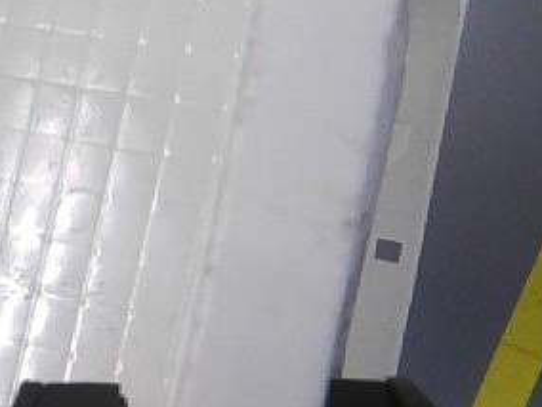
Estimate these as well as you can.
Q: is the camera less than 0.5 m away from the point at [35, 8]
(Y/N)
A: Y.
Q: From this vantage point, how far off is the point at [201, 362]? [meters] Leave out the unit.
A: 0.087
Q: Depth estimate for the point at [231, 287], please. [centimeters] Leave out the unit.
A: 8.9
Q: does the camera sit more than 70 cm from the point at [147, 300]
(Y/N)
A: N.
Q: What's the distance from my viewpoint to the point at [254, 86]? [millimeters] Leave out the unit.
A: 93
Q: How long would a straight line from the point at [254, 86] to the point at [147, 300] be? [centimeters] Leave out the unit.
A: 24.6
